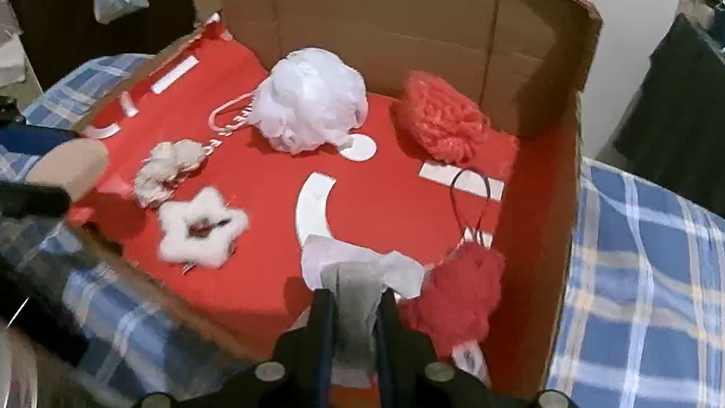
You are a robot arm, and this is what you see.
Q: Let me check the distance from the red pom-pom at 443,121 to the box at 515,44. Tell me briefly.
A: Straight-line distance, the red pom-pom at 443,121 to the box at 515,44: 0.087 metres.
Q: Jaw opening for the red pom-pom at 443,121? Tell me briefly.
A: Width-wise, the red pom-pom at 443,121 comes in at 0.070 metres.
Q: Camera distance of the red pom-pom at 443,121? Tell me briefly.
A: The red pom-pom at 443,121 lies at roughly 0.261 metres from the camera.
